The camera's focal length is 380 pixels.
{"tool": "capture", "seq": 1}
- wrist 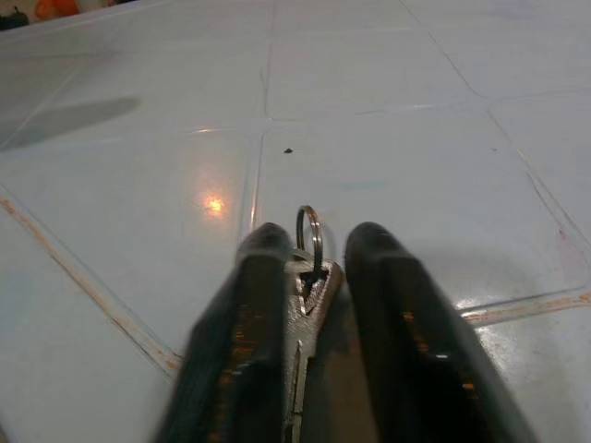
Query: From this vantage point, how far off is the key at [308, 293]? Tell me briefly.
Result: About 99 mm.
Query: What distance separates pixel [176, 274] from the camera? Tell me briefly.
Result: Roughly 119 mm from the viewpoint.
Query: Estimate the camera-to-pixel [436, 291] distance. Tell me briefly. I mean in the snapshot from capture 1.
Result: Somewhere near 71 mm.
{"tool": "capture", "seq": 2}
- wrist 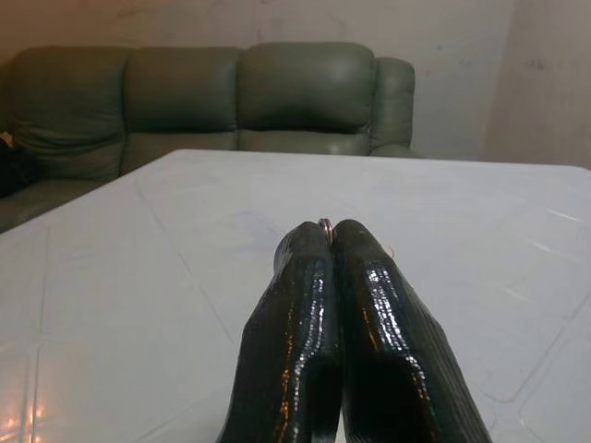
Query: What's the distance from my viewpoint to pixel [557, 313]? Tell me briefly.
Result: Somewhere near 265 mm.
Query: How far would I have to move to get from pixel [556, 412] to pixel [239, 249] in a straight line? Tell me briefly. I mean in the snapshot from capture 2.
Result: ~255 mm
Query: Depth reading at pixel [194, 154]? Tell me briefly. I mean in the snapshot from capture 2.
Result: The camera is 832 mm from pixel [194, 154].
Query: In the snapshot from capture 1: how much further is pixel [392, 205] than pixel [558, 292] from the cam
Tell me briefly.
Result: About 28 mm.
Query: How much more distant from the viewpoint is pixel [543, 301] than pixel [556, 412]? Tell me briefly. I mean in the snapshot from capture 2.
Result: Something like 90 mm.
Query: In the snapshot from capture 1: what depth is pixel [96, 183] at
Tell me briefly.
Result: I'd say 153 mm.
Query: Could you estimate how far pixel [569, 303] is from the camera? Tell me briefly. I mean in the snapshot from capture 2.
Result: 277 mm.
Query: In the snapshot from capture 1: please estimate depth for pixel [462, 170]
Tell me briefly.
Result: Somewhere near 148 mm.
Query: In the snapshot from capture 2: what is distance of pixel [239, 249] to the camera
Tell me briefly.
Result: 353 mm from the camera.
